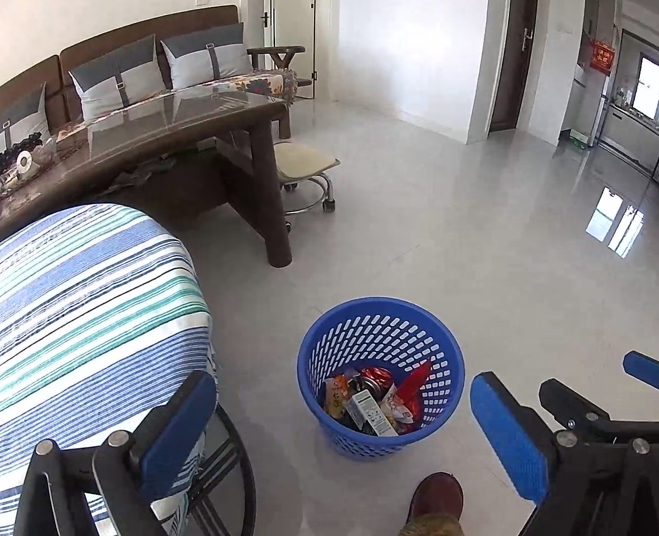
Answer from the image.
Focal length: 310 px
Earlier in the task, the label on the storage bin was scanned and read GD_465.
Query: What's the distance to the surface at 180,313 from the camera position?
Result: 0.233m.
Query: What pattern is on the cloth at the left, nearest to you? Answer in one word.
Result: Stripes
Query: Could you tell me how far apart the dark wooden desk seen at 171,134 and the wheeled stool seen at 305,165 really are?
Result: 0.529m.
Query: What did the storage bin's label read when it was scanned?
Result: The label read GD_465.
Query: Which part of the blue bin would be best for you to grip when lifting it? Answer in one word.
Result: Rim
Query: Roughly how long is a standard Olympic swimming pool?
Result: An Olympic swimming pool is 50 metres long.
Query: Tell me which of the dark wooden desk seen at 171,134 and the wheeled stool seen at 305,165 is more distant from the lens.
Result: The wheeled stool.
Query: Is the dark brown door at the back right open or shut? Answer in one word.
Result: Shut
Query: Tell me which of the surface at 377,75 and the surface at 446,177 is more distant from the lens.
Result: The surface at 377,75.
